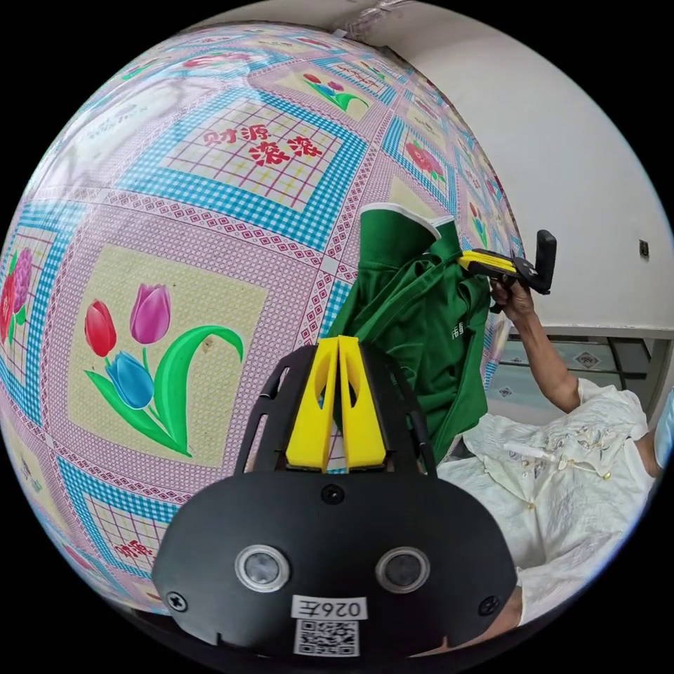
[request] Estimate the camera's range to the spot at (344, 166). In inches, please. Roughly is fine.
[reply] 8 in
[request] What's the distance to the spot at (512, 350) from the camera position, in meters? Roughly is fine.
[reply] 2.47 m
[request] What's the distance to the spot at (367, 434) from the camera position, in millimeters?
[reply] 71 mm
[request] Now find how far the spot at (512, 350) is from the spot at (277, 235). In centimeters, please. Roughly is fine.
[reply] 367 cm
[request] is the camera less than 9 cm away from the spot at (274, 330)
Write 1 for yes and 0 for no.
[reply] 0
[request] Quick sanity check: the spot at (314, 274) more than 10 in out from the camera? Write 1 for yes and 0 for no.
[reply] 0
